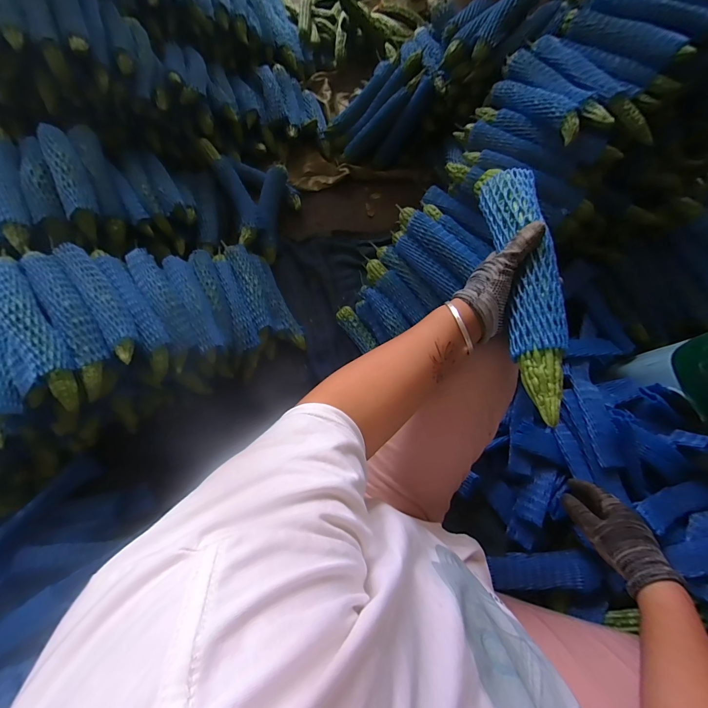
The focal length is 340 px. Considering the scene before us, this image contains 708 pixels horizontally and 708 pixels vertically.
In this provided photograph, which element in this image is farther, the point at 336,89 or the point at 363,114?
the point at 336,89

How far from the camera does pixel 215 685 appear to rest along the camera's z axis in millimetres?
97

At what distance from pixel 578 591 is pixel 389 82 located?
1293 mm

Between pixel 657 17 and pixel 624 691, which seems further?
pixel 657 17

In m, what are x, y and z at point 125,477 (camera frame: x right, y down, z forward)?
(-0.483, 0.260, 0.715)

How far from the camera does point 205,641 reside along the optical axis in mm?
105

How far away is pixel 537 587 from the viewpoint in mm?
631

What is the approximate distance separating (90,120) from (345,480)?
1.044m

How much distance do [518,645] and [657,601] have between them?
0.223 meters

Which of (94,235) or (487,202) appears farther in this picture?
(94,235)

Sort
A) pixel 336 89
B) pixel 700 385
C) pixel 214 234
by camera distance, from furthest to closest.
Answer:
pixel 336 89, pixel 214 234, pixel 700 385

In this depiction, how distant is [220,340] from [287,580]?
59.7 centimetres

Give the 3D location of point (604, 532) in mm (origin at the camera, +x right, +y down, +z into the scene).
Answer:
(308, 220, 416)

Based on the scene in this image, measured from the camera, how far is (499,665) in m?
0.217

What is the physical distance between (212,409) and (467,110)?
3.312ft

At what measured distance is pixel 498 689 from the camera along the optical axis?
0.204 m

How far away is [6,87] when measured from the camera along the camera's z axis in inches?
28.48

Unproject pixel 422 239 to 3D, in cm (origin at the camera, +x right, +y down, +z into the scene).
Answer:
(15.0, -25.0, 73.7)

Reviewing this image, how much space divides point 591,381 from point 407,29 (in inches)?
52.62

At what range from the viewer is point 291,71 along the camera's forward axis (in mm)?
1152

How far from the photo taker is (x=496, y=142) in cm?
74.3

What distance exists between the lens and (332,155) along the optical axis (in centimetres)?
106.6

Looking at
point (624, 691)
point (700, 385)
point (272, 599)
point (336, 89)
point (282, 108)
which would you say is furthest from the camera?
point (336, 89)
